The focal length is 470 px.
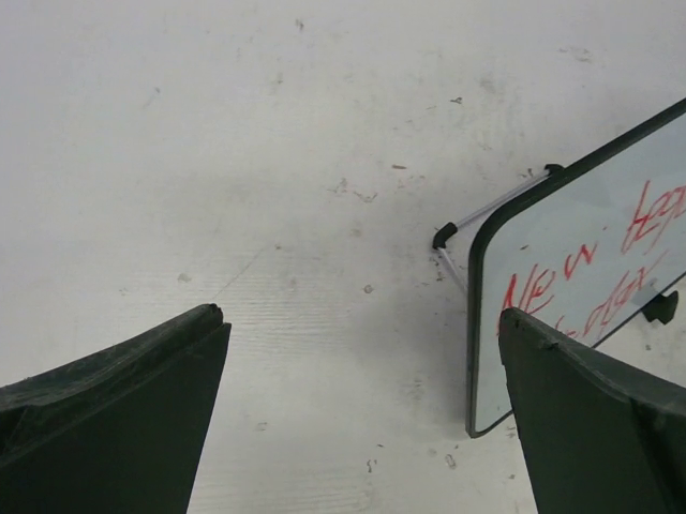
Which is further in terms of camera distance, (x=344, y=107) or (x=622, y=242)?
(x=344, y=107)

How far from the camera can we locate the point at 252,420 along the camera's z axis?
12.94 inches

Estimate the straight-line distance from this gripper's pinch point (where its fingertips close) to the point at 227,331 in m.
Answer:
0.043

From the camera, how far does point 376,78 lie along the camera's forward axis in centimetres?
41.3

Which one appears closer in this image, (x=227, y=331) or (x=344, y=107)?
(x=227, y=331)

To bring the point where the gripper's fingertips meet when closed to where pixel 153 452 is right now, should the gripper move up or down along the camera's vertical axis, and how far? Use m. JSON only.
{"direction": "down", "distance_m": 0.024}

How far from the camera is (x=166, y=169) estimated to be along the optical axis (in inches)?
14.30

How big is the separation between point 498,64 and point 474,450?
0.351 meters

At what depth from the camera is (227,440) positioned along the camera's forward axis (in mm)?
323

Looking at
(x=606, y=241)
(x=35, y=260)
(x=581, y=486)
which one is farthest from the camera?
(x=35, y=260)

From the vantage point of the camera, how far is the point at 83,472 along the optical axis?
80mm

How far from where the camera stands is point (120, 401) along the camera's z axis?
9.1 cm

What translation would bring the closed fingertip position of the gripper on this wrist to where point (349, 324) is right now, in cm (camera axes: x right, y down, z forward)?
(0.0, 3.3, 20.6)

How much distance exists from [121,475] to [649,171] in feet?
0.871

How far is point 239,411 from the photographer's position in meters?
0.329

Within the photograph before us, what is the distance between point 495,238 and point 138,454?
0.150 m

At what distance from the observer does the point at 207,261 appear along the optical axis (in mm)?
350

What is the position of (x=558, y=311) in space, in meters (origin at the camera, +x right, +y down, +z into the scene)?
(0.133, 0.033, 0.276)

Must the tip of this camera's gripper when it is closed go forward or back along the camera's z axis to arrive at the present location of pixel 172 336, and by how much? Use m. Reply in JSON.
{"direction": "back", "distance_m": 0.036}

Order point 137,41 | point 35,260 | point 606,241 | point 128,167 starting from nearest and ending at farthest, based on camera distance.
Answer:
point 606,241, point 35,260, point 128,167, point 137,41

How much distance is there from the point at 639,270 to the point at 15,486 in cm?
35.6

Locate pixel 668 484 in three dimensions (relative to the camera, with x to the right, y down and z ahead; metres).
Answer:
(0.044, 0.031, 0.058)

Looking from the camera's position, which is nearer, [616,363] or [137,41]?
[616,363]

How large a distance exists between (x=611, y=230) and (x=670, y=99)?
332 millimetres

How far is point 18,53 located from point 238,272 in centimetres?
23.8

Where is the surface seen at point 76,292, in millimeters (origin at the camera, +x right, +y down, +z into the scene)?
(-183, 25, 332)

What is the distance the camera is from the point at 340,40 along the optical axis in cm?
41.8
